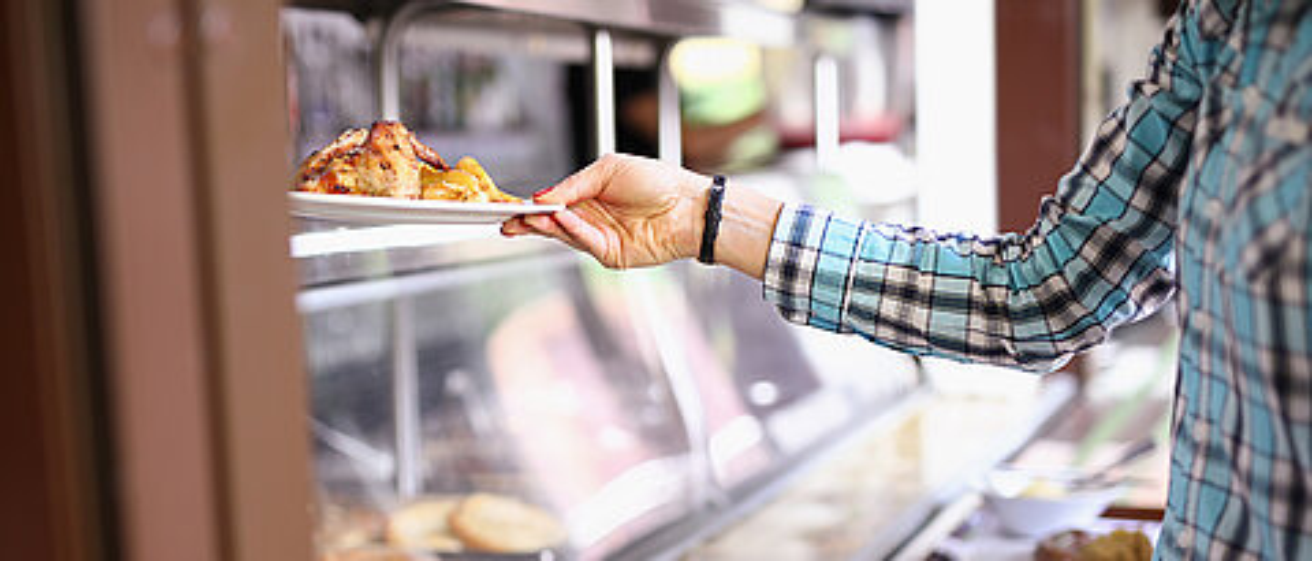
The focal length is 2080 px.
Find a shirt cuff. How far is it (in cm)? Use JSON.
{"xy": [813, 266], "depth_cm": 174.9}
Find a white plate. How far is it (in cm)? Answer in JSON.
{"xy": [405, 209], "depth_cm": 148.9}
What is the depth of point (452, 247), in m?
2.091
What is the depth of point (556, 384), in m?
2.317
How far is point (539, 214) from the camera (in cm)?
164.8
